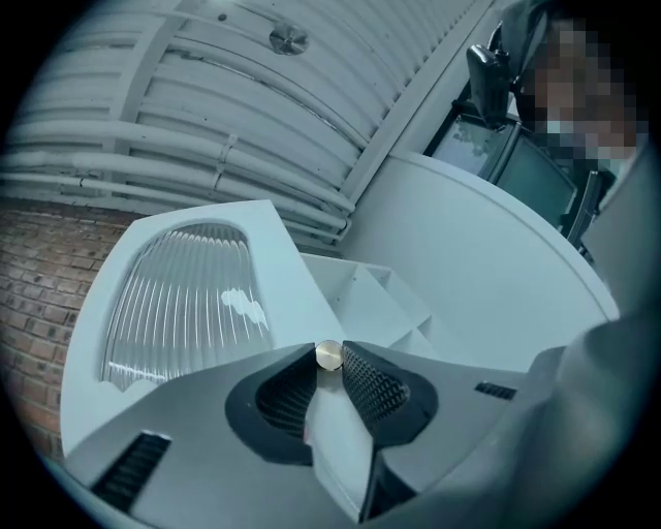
pixel <335, 128> vs pixel <245, 162> farther: pixel <335, 128>
nearer item, pixel <450, 336> vs pixel <419, 204>: pixel <450, 336>
pixel <416, 174> z distance from camera (cm): 104.2
pixel <381, 316> camera range (cm): 53.5
pixel <339, 212> z-depth (cm): 137.6
Distance (pixel <419, 204>, pixel <245, 162>) (cm): 116.1
